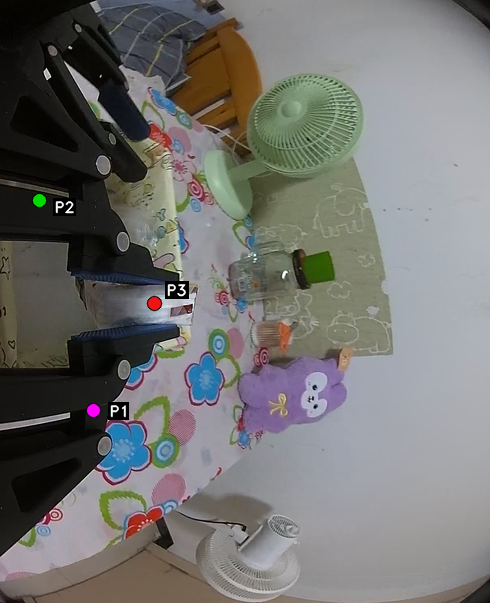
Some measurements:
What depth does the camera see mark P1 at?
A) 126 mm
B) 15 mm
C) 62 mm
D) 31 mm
C) 62 mm
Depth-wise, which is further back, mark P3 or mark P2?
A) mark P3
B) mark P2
A) mark P3
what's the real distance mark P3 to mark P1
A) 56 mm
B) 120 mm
A) 56 mm
